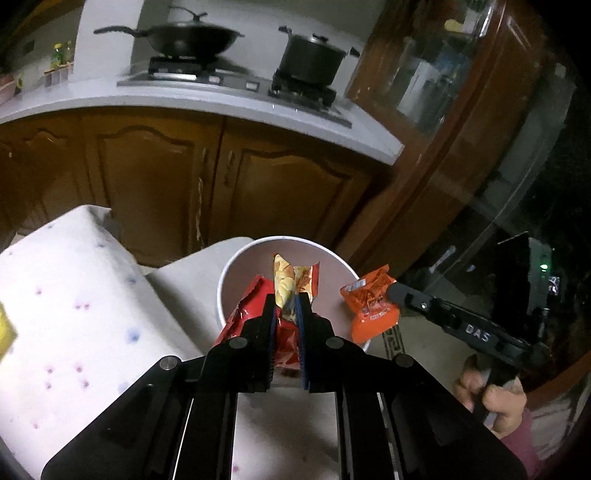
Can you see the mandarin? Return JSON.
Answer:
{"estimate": false}
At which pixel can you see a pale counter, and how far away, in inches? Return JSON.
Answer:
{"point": [207, 100], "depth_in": 16.8}
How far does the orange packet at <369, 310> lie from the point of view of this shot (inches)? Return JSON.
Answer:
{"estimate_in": 7.8}
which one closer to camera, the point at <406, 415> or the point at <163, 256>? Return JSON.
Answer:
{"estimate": "point at <406, 415>"}
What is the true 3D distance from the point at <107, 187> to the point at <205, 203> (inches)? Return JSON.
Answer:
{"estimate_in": 14.2}
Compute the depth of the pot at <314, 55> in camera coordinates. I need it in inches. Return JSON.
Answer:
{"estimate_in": 21.3}
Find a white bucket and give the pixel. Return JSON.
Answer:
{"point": [236, 266]}
